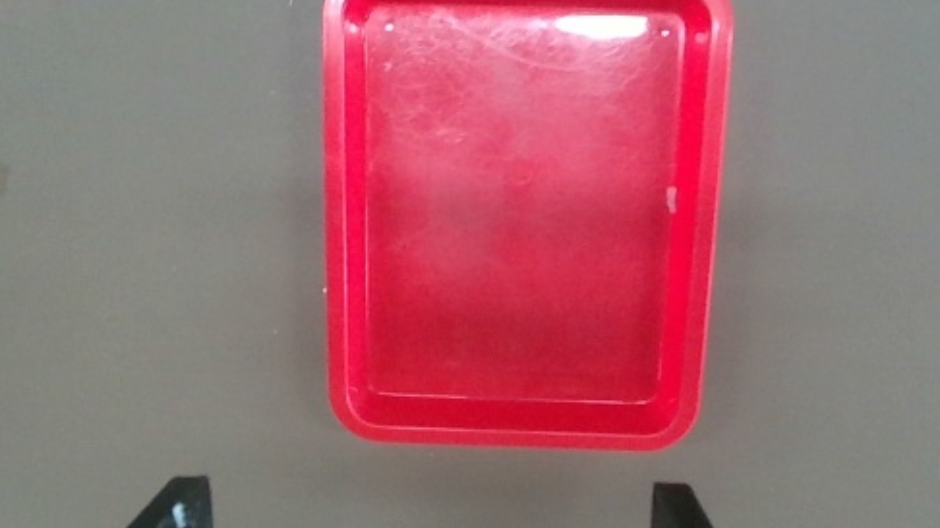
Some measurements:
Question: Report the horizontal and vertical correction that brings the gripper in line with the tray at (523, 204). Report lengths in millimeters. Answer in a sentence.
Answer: 39 millimetres to the right and 31 millimetres up should do it.

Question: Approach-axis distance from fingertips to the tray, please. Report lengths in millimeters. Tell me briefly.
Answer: That'd be 378 millimetres.

